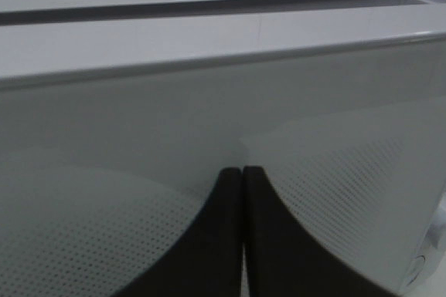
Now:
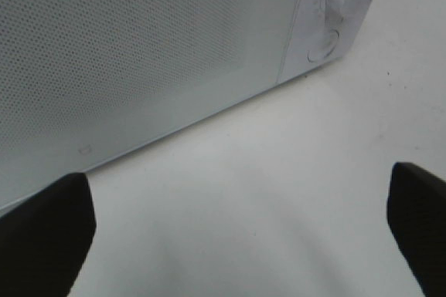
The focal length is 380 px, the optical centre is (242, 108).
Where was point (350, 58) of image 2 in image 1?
[434, 279]
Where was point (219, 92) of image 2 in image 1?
out of view
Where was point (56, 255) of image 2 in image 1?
on the gripper
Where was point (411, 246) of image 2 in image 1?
on the gripper
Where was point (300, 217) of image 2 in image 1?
out of view
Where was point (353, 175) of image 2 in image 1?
out of view
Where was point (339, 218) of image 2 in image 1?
out of view
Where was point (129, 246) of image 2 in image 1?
out of view
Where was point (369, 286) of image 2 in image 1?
out of view
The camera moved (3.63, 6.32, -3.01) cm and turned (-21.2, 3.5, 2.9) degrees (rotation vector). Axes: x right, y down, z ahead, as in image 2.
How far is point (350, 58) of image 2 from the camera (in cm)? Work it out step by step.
Match in image 1: (434, 279)
Lens distortion: small
Without the rotation = (434, 279) rotated by (21.2, -3.5, -2.9) degrees = (395, 118)
Disparity in y = 118 − 58 = 60 px
Pixels from centre = 118 − 108 = 10 px
Depth = (focal length × move down − pixels from centre × move ahead) ÷ disparity = (380 × 6.32 − 10 × (-3.01)) ÷ 60 = (2401.6 − (-30.1)) ÷ 60 = 2431.7 ÷ 60 = 40.5 cm
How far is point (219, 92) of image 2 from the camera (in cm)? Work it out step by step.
Match in image 1: out of view, so can't triangulate
Estimated depth ≈ 31.6 cm
